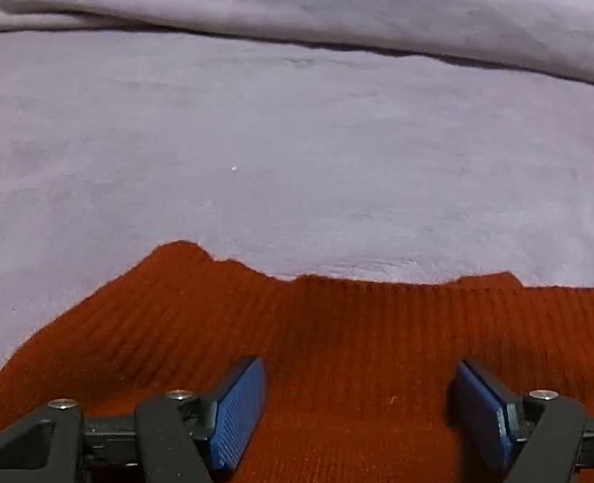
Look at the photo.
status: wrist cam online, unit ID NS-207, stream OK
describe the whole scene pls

The lower part of the view is filled by a rust-red ribbed knit, with two black gripper fingers with blue pads over it, one on each side. Behind it is a plush pale lavender-grey cloth with a raised fold along the top. Nothing is held between the fingers apart from possibly the knit below them.

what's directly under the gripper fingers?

ribbed rust-red knit fabric

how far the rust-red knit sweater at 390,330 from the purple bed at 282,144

approx. 16.6 centimetres

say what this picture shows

A two-fingered gripper with blue pads is over a rust-red ribbed knit on a soft pale purple-grey cloth surface.

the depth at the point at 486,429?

approx. 10.6 centimetres

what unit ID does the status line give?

The unit ID is NS-207.

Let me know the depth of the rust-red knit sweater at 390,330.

approx. 15.4 centimetres

